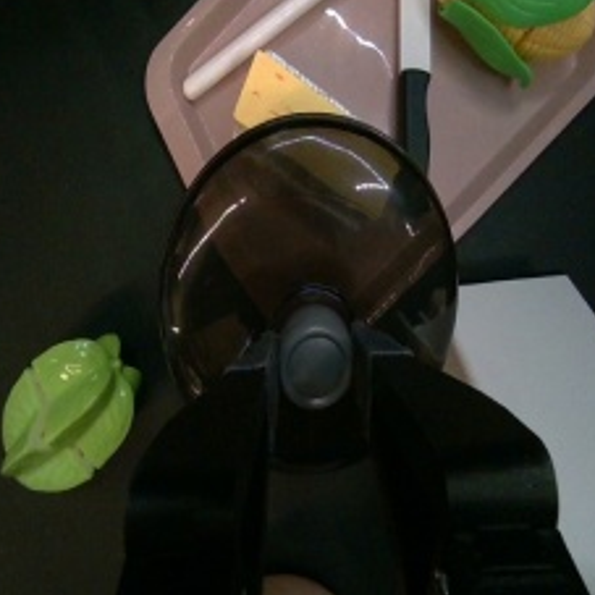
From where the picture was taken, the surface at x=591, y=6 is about 9 inches away.
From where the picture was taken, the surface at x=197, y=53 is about 10 inches away.
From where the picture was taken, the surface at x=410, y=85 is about 9 inches away.
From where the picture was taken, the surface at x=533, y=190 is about 10 inches away.
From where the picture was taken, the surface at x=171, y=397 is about 10 inches away.
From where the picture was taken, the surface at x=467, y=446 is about 3 inches away.
